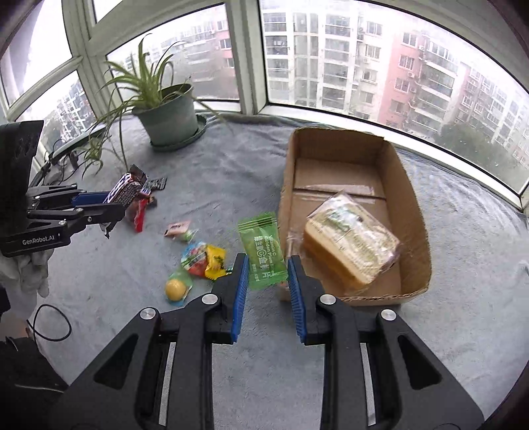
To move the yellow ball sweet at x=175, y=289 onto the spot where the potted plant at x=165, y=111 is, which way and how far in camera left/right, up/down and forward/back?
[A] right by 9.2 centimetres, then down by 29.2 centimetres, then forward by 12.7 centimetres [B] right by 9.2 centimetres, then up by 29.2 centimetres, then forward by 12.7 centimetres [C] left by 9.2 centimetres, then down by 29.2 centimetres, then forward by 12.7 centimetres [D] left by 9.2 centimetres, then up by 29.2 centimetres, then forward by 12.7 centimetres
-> [D] left by 9.2 centimetres, then up by 29.2 centimetres, then forward by 12.7 centimetres
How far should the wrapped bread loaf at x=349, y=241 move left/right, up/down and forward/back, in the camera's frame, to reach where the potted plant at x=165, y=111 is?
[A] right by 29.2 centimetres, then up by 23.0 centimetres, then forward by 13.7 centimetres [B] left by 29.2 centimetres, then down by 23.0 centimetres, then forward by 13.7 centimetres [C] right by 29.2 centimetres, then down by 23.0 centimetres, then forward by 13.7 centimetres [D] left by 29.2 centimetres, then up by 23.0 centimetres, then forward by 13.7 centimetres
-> [D] left by 29.2 centimetres, then up by 23.0 centimetres, then forward by 13.7 centimetres
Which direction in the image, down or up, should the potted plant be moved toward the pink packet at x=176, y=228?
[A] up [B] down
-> [B] down
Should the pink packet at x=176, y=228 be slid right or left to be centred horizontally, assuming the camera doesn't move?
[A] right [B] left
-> [A] right
